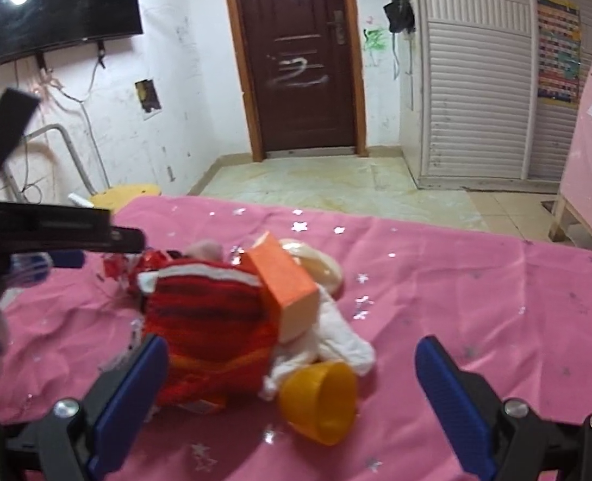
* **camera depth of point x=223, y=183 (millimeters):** 2382
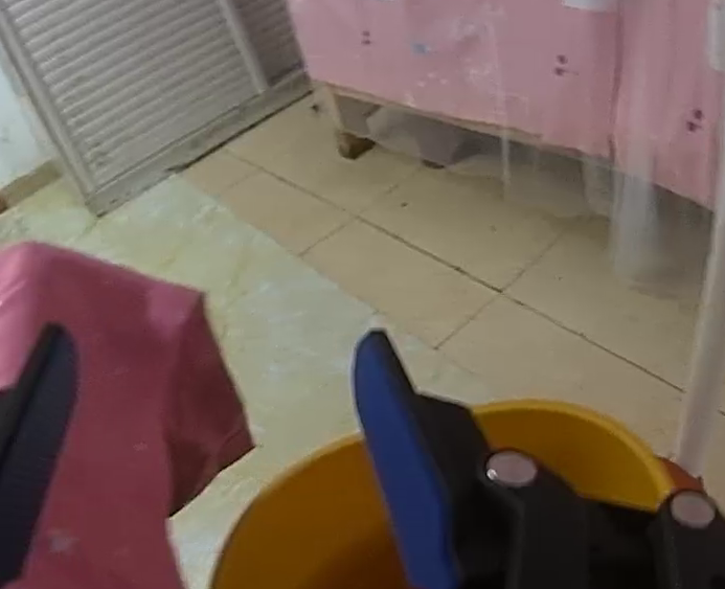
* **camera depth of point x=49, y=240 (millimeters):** 2042
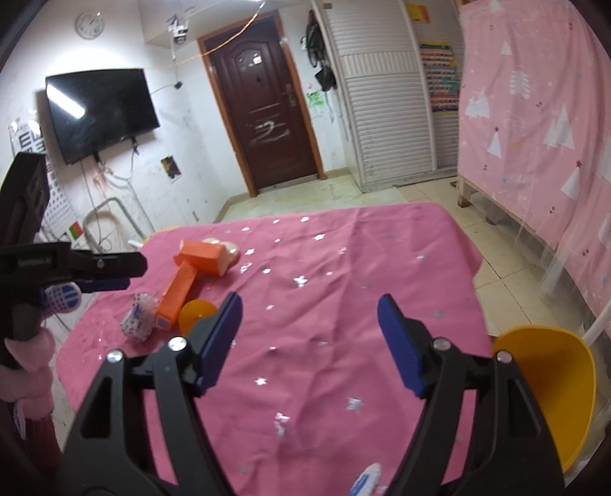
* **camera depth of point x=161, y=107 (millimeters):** 1506
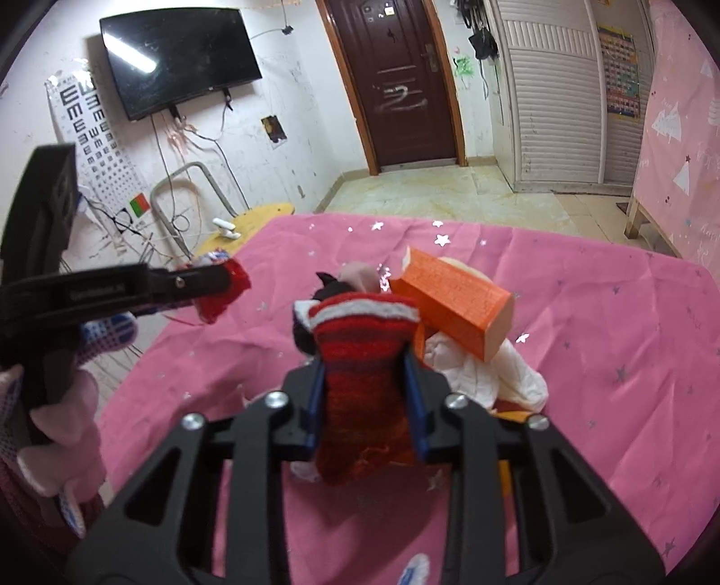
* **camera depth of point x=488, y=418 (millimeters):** 66
